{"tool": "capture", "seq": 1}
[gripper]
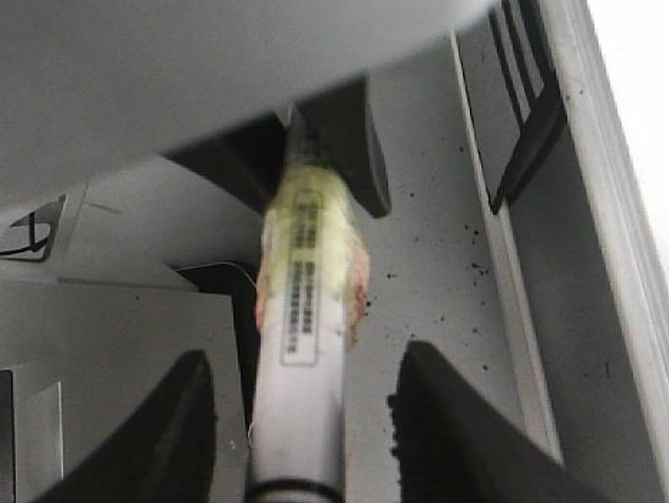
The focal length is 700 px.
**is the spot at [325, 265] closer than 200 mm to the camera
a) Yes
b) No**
a)

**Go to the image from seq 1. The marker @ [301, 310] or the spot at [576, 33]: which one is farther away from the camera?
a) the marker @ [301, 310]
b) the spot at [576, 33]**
b)

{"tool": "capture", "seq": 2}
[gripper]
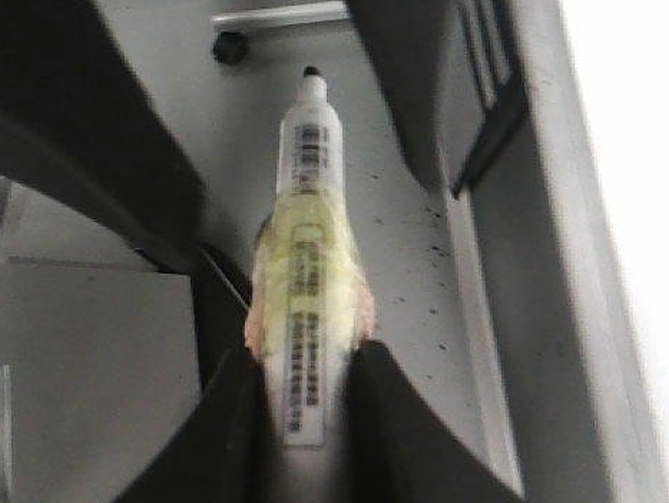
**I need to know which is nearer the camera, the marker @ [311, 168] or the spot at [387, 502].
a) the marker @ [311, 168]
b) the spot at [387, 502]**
b)

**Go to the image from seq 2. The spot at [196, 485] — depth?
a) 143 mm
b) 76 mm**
b)

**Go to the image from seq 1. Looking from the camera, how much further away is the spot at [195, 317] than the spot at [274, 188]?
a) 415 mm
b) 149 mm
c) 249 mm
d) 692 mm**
d)

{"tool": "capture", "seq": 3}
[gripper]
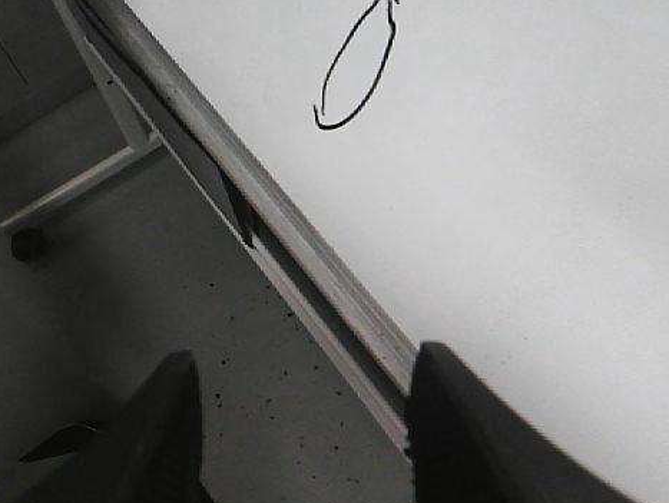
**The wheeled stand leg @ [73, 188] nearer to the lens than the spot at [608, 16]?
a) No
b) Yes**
a)

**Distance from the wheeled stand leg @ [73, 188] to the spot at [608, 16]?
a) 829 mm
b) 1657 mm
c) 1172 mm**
c)

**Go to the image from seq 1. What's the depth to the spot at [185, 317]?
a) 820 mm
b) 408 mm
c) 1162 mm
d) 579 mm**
a)

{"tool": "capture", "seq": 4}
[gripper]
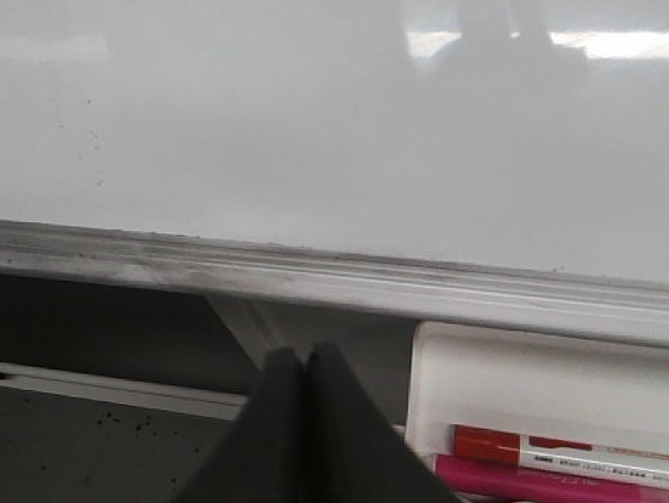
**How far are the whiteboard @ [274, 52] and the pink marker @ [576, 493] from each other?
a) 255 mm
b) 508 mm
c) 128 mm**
a)

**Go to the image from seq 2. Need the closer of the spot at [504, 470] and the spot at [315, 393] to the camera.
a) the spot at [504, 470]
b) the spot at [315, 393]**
b)

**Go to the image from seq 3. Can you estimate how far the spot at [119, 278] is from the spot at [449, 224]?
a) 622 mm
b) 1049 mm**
b)

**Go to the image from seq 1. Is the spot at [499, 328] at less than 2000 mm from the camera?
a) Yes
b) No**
a)

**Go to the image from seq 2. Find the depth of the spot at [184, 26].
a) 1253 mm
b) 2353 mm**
a)

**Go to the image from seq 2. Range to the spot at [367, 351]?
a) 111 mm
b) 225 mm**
a)

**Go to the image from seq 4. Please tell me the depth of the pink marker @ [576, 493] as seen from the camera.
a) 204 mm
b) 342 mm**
b)

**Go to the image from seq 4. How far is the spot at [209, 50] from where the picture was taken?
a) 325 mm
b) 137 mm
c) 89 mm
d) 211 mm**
d)

